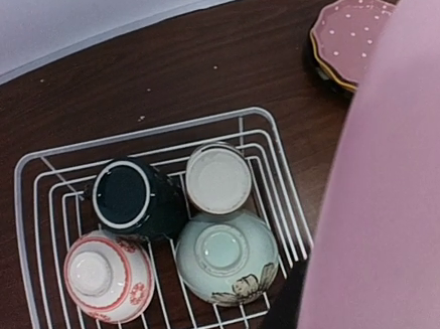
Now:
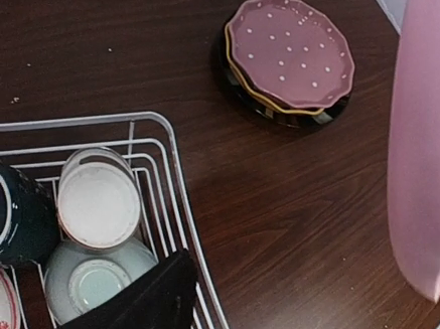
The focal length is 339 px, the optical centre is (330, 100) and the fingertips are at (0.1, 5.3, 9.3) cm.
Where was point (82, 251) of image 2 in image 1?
[206, 220]
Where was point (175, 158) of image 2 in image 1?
[279, 145]
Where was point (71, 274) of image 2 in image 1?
[198, 238]
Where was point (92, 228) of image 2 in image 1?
[213, 198]
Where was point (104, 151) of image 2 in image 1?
[220, 144]
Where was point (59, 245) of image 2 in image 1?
[188, 223]
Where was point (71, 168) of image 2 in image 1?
[195, 157]
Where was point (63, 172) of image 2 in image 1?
[189, 163]
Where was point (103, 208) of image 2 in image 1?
[222, 182]
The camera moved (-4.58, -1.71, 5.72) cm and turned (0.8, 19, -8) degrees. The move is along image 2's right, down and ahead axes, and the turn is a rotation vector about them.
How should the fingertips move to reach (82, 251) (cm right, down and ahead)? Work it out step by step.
In image 1: (206, 220)
Lens distortion: too large to triangulate
Estimated depth: about 20.1 cm
Right of the camera: about -19.8 cm
Down from the camera: about 12.0 cm
From the fingertips = (right, down, depth) - fingertips = (-19.8, 12.0, 20.1) - (0.1, 5.3, 9.3) = (-19.9, 6.7, 10.8) cm
Between the fingers? no
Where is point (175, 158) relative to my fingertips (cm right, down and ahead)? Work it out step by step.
In image 1: (279, 145)
Lens distortion: too large to triangulate
Estimated depth: about 25.2 cm
Right of the camera: about -12.5 cm
Down from the camera: about 4.7 cm
From the fingertips = (right, down, depth) - fingertips = (-12.5, 4.7, 25.2) - (0.1, 5.3, 9.3) = (-12.6, -0.6, 15.9) cm
Between the fingers? no
